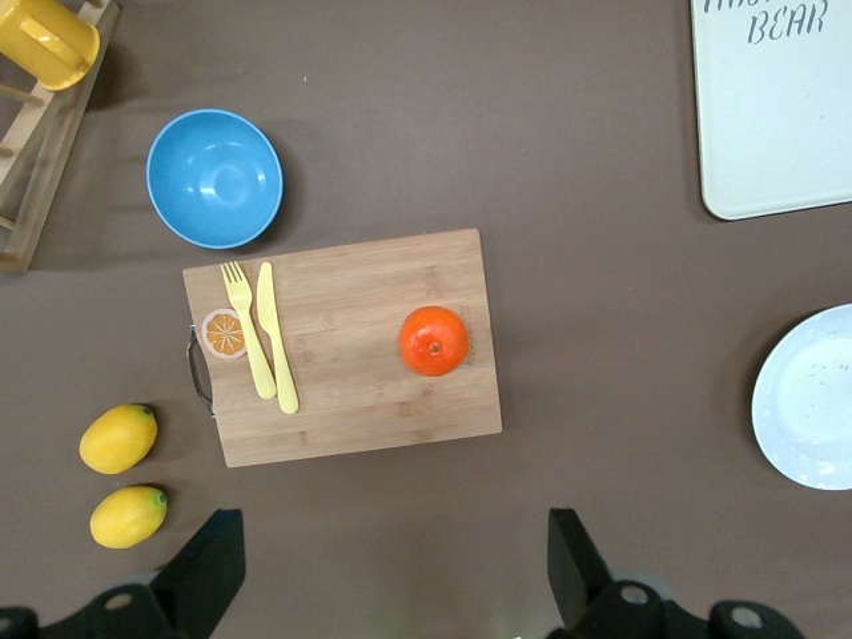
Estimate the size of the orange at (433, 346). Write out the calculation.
Real size ≈ 7.2 cm
Opposite edges: (433, 306), (433, 376)
Size in pixels = 376 − 306 = 70 px
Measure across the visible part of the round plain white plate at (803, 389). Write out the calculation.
Real size ≈ 19.5 cm
Opposite edges: (802, 322), (802, 483)
Size in pixels = 483 − 322 = 161 px
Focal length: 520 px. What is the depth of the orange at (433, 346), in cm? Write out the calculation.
Depth = focal length × real size ÷ size in pixels = 520 × 7.2 ÷ 70 = 53.5 cm
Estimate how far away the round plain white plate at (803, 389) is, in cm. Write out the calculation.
Depth = focal length × real size ÷ size in pixels = 520 × 19.5 ÷ 161 = 63.0 cm
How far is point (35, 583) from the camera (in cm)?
64.0
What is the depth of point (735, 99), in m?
0.547
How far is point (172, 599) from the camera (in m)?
0.112
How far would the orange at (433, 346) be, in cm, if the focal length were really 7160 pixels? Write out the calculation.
Depth = focal length × real size ÷ size in pixels = 7160 × 7.2 ÷ 70 = 736.5 cm
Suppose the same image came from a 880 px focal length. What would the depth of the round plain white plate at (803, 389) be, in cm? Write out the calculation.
Depth = focal length × real size ÷ size in pixels = 880 × 19.5 ÷ 161 = 106.6 cm
